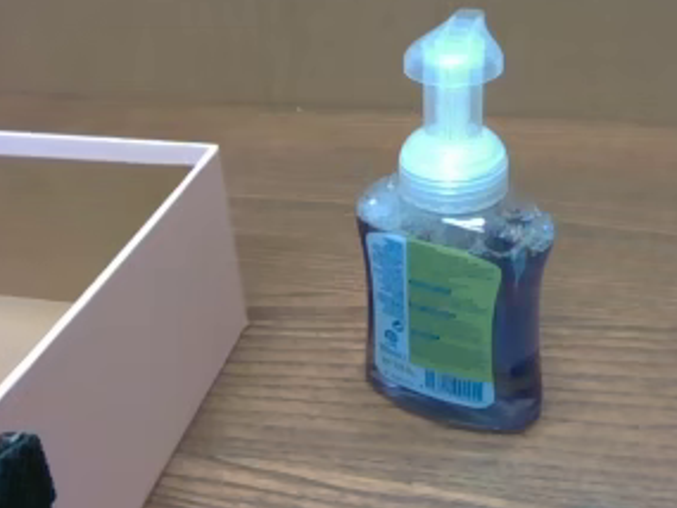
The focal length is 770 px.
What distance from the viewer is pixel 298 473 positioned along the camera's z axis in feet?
1.077

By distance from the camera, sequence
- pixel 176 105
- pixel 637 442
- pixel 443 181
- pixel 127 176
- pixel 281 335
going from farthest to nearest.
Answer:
pixel 176 105
pixel 281 335
pixel 127 176
pixel 637 442
pixel 443 181

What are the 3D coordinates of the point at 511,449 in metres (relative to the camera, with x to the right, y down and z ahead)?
(0.074, 0.083, 0.329)

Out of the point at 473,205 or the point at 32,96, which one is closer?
the point at 473,205

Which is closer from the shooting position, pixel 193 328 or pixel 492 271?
pixel 492 271

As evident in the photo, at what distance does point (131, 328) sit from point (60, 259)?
5.95 inches

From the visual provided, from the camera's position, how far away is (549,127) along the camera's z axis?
0.591 m

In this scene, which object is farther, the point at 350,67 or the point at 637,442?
the point at 350,67

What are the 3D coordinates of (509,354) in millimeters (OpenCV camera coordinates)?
(70, 41, 313)

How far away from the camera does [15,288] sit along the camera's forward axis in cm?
44.2

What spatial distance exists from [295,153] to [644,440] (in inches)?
13.49

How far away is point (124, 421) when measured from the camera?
293 mm

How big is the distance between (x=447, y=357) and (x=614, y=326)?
0.117 meters

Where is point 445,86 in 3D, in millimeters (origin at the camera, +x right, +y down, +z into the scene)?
(39, -61, 274)

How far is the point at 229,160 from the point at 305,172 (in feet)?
0.204

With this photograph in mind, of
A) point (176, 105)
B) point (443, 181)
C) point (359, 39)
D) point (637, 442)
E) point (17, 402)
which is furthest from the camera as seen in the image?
point (176, 105)

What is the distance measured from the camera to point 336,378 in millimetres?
374

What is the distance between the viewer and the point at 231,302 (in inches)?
15.29

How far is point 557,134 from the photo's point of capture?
582 millimetres

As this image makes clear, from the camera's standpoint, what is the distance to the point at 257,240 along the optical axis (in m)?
0.482

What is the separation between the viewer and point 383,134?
1.977ft

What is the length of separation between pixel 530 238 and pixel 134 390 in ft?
0.522

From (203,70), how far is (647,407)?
0.467 meters
